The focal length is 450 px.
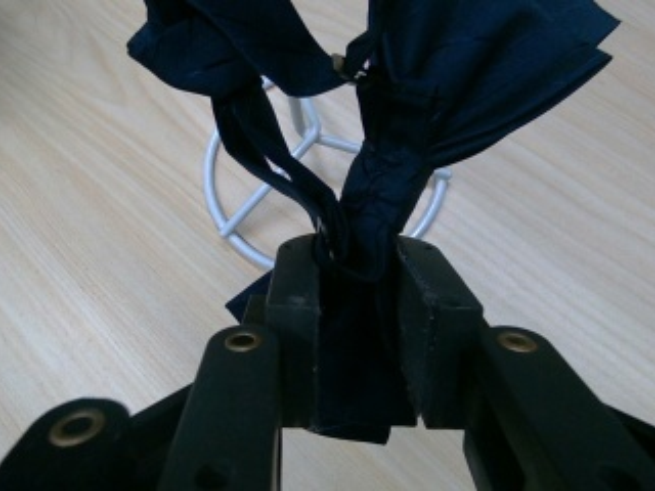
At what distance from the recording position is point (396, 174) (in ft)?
0.29

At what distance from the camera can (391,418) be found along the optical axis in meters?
0.09

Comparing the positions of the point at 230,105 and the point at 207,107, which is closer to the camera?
the point at 230,105

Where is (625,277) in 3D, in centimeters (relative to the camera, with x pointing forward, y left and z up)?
(22.4, -14.8, -1.6)

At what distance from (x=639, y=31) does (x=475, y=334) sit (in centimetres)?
29.8

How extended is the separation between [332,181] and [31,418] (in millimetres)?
197

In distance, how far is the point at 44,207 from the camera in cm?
25.7

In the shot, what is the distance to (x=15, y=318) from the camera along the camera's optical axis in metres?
0.23

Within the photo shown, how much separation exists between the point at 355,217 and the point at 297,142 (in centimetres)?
17.8

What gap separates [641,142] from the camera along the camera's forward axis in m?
0.25

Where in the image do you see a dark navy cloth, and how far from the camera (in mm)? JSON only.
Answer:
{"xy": [416, 93], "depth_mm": 85}

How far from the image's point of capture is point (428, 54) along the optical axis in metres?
0.09

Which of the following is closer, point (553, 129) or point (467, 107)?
point (467, 107)

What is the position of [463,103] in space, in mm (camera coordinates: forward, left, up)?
(88, -27, 28)

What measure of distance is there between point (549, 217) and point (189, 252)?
194 millimetres

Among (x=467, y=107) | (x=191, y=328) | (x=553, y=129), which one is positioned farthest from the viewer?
(x=553, y=129)

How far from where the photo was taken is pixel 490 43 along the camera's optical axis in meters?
0.08

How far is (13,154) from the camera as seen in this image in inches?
10.71
